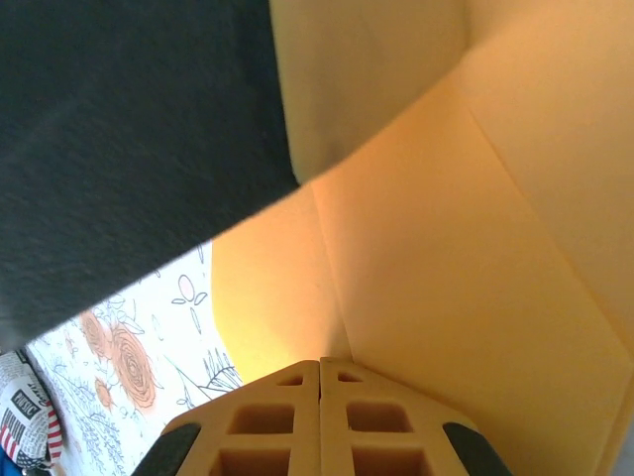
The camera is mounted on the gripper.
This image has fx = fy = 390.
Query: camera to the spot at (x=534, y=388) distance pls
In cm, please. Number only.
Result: 6.6
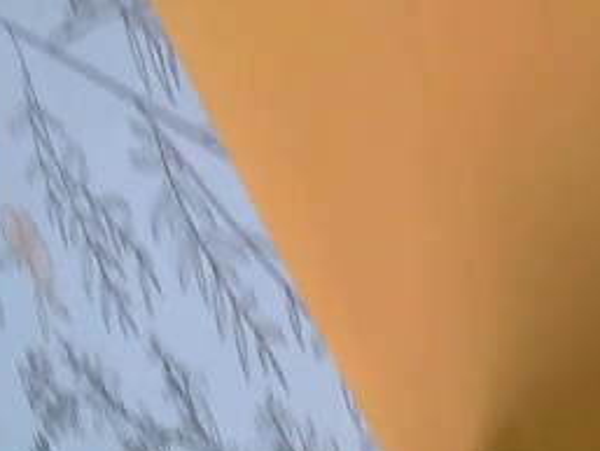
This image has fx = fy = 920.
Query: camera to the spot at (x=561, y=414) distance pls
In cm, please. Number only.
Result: 8.4
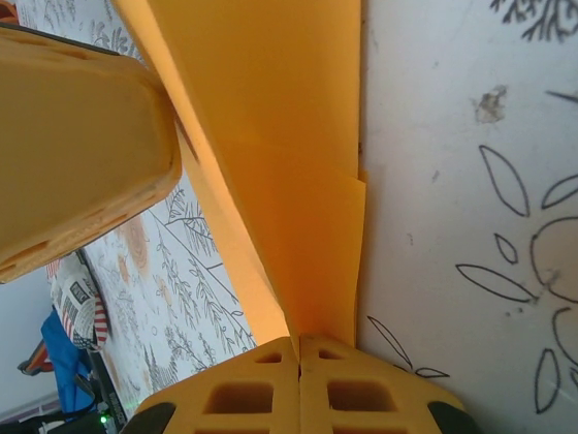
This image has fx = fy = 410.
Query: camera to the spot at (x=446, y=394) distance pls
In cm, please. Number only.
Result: 6.6
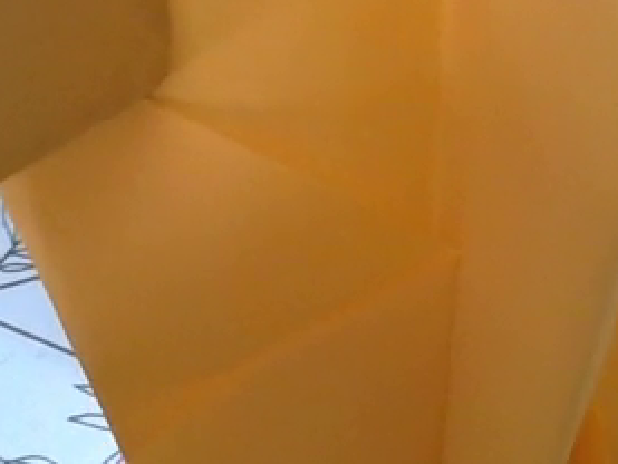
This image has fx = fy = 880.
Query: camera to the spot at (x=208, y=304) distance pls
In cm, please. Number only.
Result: 9.0
